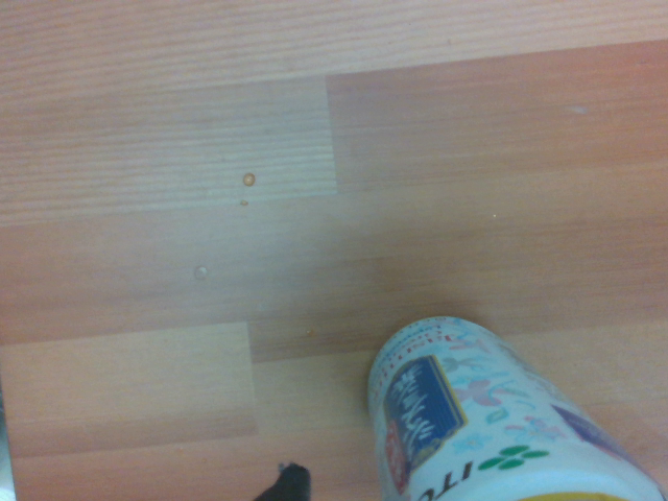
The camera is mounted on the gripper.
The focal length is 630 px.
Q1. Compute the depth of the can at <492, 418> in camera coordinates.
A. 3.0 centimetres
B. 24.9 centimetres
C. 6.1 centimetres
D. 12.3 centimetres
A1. D

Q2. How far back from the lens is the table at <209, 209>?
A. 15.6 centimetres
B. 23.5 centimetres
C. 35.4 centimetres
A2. B

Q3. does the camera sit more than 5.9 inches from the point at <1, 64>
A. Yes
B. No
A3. A

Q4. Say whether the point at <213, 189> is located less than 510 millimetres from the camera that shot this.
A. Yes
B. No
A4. A

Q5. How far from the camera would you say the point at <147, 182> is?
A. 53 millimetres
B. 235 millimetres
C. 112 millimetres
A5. B

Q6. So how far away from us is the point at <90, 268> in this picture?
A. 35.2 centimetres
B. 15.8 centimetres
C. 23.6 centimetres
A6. C

